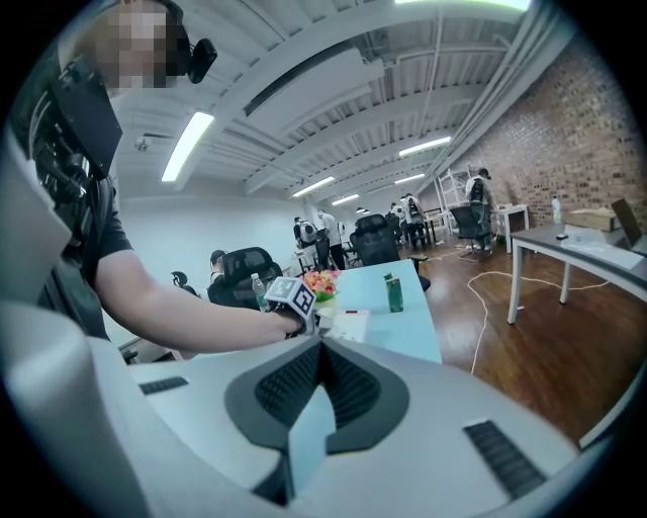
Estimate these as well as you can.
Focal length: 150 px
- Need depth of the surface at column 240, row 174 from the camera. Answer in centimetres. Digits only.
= 293
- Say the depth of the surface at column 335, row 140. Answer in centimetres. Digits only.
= 228
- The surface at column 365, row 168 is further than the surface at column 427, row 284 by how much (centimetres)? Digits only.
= 327
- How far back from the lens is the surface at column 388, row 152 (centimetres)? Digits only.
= 337
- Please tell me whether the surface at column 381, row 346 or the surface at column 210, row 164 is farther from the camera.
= surface at column 210, row 164
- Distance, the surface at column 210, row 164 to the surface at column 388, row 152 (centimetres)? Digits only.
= 410
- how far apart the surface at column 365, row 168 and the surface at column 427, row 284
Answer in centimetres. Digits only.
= 453
